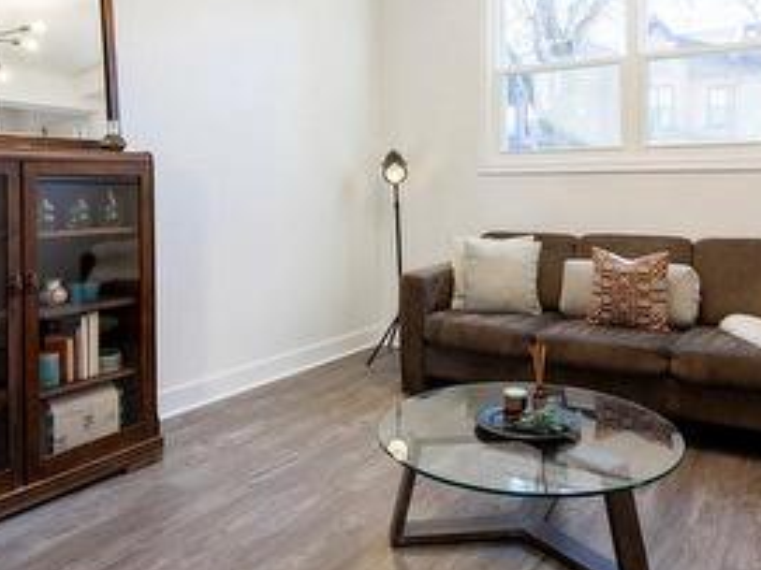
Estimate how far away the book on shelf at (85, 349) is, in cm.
255.7
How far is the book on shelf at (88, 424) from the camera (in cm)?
248.2
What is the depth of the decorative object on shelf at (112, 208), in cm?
265.1
